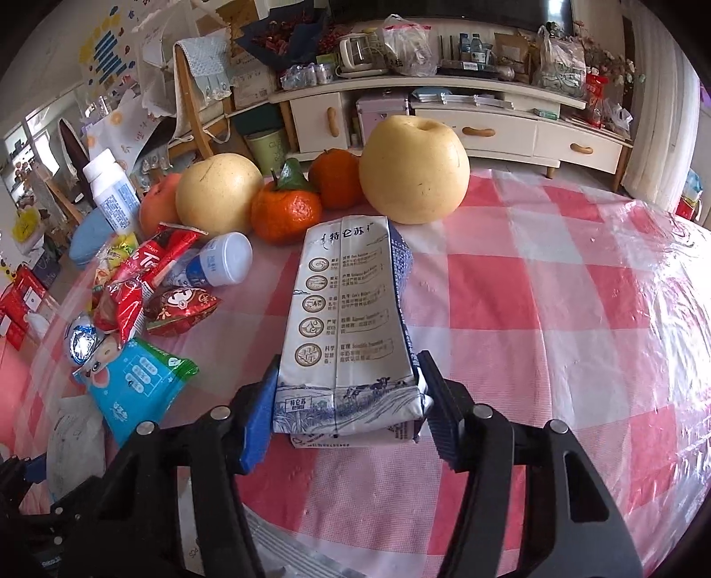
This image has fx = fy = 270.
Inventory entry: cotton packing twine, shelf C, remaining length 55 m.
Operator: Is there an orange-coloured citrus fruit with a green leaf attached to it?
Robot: Yes, one of the orange citrus fruits has a green leaf attached to it.
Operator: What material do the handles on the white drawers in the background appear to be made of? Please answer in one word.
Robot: Wood.
Operator: If I drew a straight line from the spot seen at (x=556, y=289) to the flattened milk carton seen at (x=351, y=320), how long would it be? [inches]
Robot: 5.2 inches
Operator: Which has the lower depth value, point (x=263, y=171) or point (x=484, y=303)?
Robot: point (x=484, y=303)
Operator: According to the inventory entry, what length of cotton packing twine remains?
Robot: The remaining length of cotton packing twine is 55 m.
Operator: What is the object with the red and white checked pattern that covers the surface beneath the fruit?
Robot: It is a tablecloth.
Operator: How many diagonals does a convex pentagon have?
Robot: A convex pentagon has five diagonals.
